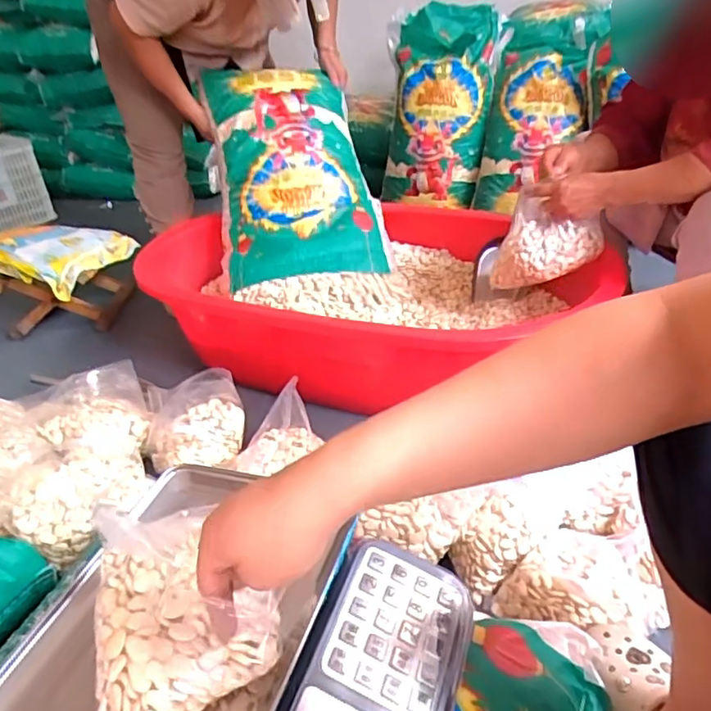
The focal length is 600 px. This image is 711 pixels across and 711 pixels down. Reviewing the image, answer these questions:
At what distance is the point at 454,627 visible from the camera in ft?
1.843

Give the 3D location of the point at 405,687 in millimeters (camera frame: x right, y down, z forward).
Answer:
(43, 284, 510)

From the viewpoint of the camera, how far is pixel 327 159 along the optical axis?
1382 mm

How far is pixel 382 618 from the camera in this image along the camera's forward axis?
0.546 metres

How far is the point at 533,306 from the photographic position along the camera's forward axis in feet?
3.999

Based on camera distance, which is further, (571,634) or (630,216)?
(630,216)

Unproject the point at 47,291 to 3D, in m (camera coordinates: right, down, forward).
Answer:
(-0.777, -0.162, 1.506)

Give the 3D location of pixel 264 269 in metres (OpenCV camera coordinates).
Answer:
(-0.193, -0.181, 1.260)

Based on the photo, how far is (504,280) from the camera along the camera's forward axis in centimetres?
109.7

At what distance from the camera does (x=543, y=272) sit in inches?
40.97

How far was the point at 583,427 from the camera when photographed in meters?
0.327

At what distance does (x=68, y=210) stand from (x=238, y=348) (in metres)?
1.901

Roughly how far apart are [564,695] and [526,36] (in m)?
1.927

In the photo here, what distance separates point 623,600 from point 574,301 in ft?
2.165

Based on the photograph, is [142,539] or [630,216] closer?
[142,539]

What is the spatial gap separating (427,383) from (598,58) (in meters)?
1.225

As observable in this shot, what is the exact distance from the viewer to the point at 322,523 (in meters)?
0.340

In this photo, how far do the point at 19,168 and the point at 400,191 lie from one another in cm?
151.6

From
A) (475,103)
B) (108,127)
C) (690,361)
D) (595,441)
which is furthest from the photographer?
(108,127)

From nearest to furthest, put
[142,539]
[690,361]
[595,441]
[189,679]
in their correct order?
[690,361] → [595,441] → [189,679] → [142,539]

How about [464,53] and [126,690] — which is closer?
[126,690]

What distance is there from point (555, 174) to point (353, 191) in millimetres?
522

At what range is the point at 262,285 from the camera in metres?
1.243
